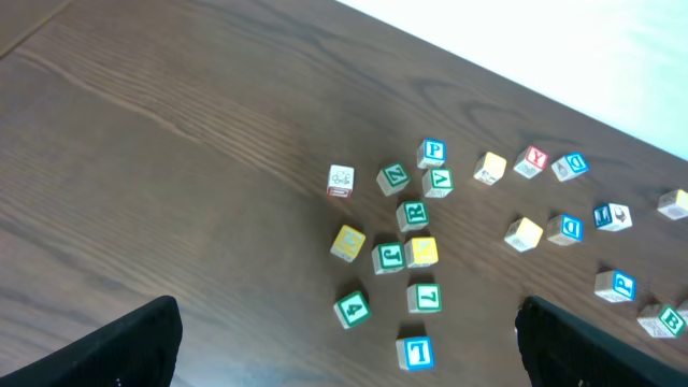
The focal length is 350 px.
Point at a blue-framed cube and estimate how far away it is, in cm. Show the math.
Pixel: (564, 226)
Edge pixels: (565, 214), (565, 245)
Size in pixels = 245 - 214 = 31 px
True size ~ 4.3 cm
Distance = focal length * true size / size in pixels = 350 * 4.3 / 31 = 48.5 cm
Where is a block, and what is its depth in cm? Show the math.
Pixel: (414, 350)
Edge pixels: (398, 356), (432, 351)
Size in pixels = sqrt((432 - 398)**2 + (356 - 351)**2) = 34 px
True size ~ 3.7 cm
Distance = focal length * true size / size in pixels = 350 * 3.7 / 34 = 38.1 cm
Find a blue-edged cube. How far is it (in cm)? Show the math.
Pixel: (615, 284)
Edge pixels: (615, 270), (615, 302)
Size in pixels = 302 - 270 = 32 px
True size ~ 4.3 cm
Distance = focal length * true size / size in pixels = 350 * 4.3 / 32 = 47.0 cm
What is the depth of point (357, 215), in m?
0.457
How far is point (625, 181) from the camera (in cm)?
55.2
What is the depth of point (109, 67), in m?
0.485
